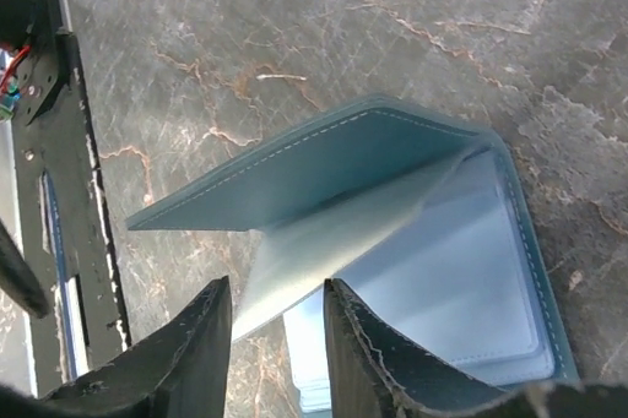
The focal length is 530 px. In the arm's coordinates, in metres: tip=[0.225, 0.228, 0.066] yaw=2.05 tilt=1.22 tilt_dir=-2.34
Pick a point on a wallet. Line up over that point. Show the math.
Wallet: at (377, 194)
Spot straight below the gripper: (388, 301)
Offset right in the picture ≈ 0.012 m, ignoring height (the point only appears left of the landing spot because of the viewpoint)
Offset up in the picture ≈ 0.033 m
Picture right, in the arm's axes = (cos(yaw), sin(yaw)) = (cos(2.05), sin(2.05)) = (-0.461, 0.887)
Picture up, in the arm's axes = (-sin(yaw), cos(yaw)) = (-0.887, -0.461)
Move = offset right * picture right + offset up * picture up = 0.012 * (-0.461, 0.887) + 0.033 * (-0.887, -0.461) = (-0.035, -0.005) m
Goal = tip + move = (0.225, 0.228) + (-0.035, -0.005) = (0.190, 0.223) m
Length of the move = sqrt((-0.035)^2 + (-0.005)^2) = 0.035 m
Lined up already (within 0.02 m)? 0.035 >= 0.02, so no
